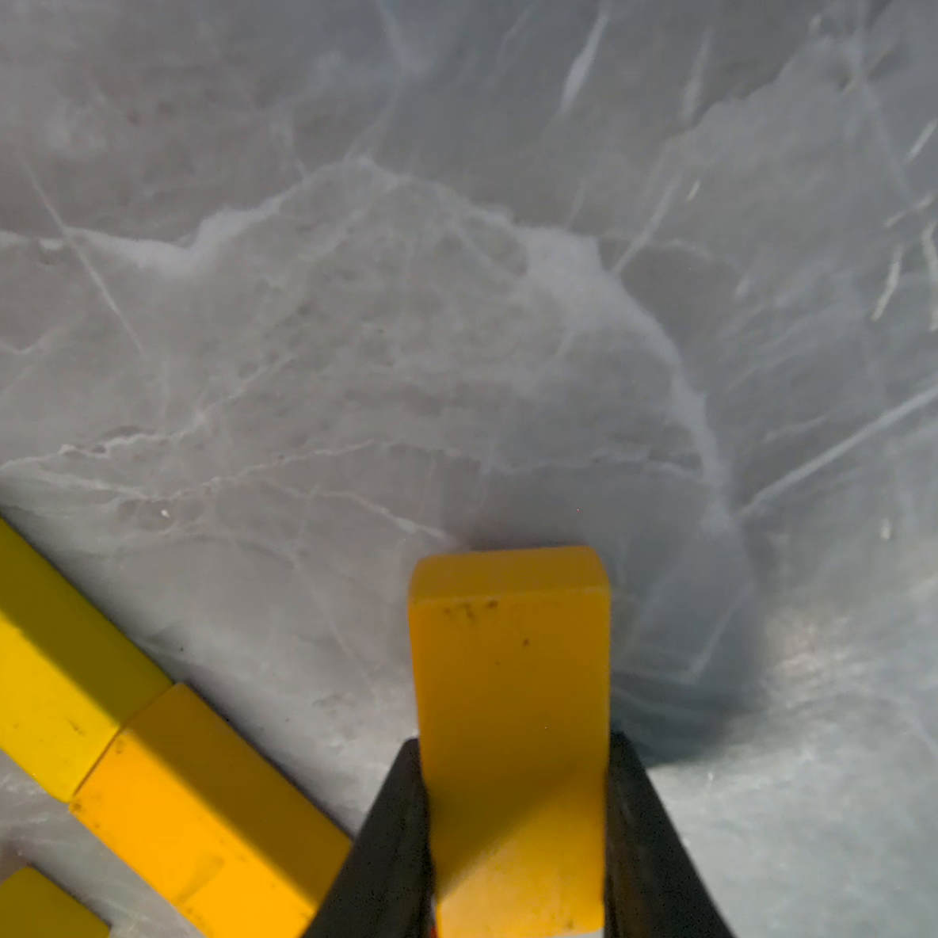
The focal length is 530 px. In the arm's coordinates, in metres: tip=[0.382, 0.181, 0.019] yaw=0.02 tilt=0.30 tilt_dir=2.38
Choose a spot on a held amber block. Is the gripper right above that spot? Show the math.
Held amber block: pixel (506, 660)
Going straight down, the gripper lands at: (526, 767)
Offset right in the image ~ 0.000 m
Offset up in the image ~ 0.027 m
Image right, in the arm's axes = (cos(yaw), sin(yaw)) = (cos(0.02), sin(0.02)) = (1.000, 0.020)
Image up, in the arm's axes = (-sin(yaw), cos(yaw)) = (-0.020, 1.000)
Move = offset right * image right + offset up * image up = 0.000 * (1.000, 0.020) + 0.027 * (-0.020, 1.000) = (-0.001, 0.027) m
Goal = tip + move = (0.382, 0.181) + (-0.001, 0.027) = (0.381, 0.208) m
Distance to move = sqrt((-0.001)**2 + 0.027**2) = 0.027 m
Lined up (within 0.02 m)? 0.027 >= 0.02, so no
